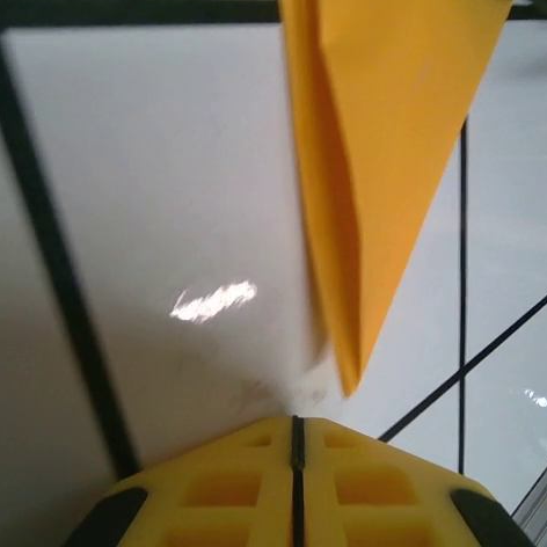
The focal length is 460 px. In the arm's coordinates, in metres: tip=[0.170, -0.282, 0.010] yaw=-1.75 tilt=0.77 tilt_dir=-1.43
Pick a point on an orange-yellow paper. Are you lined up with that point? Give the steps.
Orange-yellow paper: at (388, 65)
Where the gripper would land, going straight down: (288, 432)
Error right in the picture ≈ 0.023 m
Error up in the picture ≈ 0.073 m
Picture right, in the arm's axes = (cos(yaw), sin(yaw)) = (cos(-1.75), sin(-1.75)) = (-0.178, -0.984)
Picture up, in the arm's axes = (-sin(yaw), cos(yaw)) = (0.984, -0.178)
Move = error right × picture right + error up × picture up = 0.023 × (-0.178, -0.984) + 0.073 × (0.984, -0.178) = (0.068, -0.036) m
Goal = tip + move = (0.170, -0.282) + (0.068, -0.036) = (0.238, -0.318) m
Distance to move = √(0.068² + (-0.036)²) = 0.077 m
Lined up (within 0.02 m)? 0.077 ≥ 0.02, so no
